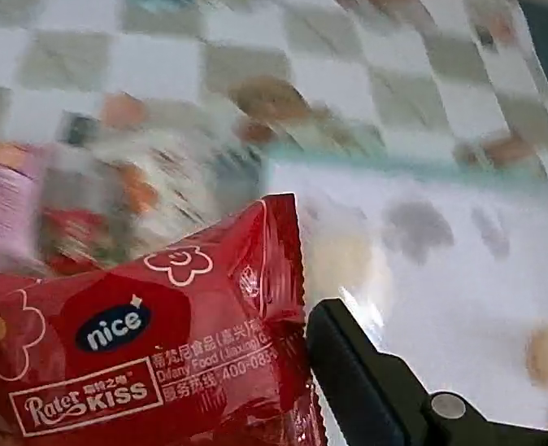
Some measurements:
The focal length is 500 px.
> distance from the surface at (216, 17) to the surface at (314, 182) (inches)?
6.5 in
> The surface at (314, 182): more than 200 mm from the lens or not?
Yep
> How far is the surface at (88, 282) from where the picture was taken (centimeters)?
8.6 cm
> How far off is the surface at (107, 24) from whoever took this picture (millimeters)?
346 mm
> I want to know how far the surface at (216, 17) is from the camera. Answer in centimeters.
37.4 cm
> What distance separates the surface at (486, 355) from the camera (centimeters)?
30.5 cm
